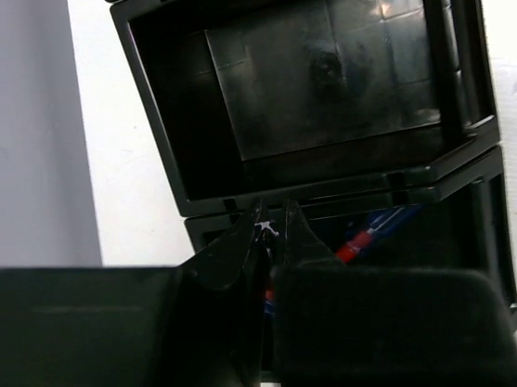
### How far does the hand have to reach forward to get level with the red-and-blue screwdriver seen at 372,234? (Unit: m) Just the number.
0.042

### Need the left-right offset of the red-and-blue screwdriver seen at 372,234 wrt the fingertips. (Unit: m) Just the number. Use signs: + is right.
+0.062

